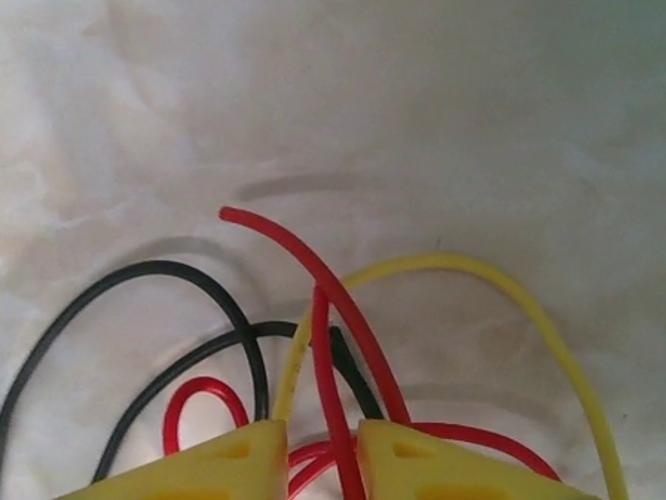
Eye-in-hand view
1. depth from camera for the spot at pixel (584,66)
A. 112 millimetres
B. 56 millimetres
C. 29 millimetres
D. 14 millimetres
A
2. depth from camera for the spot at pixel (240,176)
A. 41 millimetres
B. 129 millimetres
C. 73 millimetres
B
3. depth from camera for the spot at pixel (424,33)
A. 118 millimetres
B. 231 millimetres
A
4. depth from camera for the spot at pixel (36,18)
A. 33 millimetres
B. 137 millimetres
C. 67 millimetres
B
